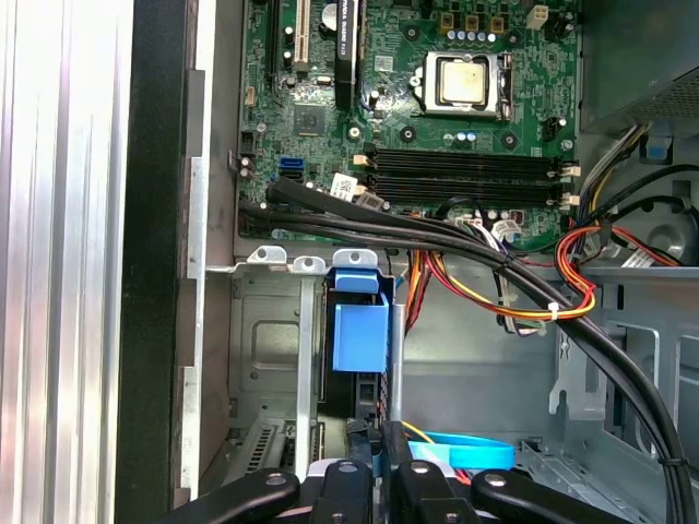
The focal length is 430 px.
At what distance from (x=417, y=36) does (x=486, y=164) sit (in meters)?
0.106

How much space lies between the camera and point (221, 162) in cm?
26.3

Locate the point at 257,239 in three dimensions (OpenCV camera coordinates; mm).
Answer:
(-66, -20, 310)

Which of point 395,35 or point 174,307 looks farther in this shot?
point 395,35

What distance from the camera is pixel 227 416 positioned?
29.8cm

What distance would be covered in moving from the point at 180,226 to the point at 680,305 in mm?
240

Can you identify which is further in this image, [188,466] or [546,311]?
[546,311]

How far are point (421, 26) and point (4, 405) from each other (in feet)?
1.357

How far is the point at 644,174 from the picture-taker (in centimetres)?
32.7

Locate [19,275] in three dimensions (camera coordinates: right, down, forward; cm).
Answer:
(-24.4, 0.6, 31.5)

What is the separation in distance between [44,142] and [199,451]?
28.2 centimetres

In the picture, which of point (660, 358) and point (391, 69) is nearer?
point (660, 358)

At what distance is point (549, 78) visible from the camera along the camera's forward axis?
31.7 cm

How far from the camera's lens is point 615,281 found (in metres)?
0.269

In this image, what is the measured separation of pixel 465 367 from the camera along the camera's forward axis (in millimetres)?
329

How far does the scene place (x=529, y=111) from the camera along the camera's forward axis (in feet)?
1.036

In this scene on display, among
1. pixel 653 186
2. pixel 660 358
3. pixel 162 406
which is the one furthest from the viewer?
pixel 653 186

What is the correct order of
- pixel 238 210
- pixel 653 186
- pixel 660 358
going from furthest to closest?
pixel 653 186, pixel 238 210, pixel 660 358

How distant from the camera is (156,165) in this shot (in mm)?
148

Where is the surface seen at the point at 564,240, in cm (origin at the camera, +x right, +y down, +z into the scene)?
(14.3, -1.8, 28.8)

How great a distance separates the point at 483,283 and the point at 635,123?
155mm

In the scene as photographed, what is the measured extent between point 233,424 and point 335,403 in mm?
169

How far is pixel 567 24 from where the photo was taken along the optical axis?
1.030ft
